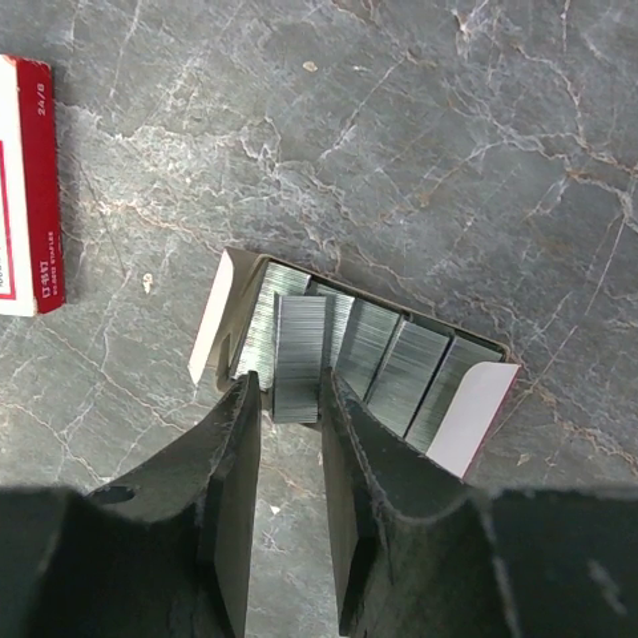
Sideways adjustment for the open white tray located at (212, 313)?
left by 2.1 centimeters
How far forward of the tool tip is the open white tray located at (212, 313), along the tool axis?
approx. 1.7 centimeters
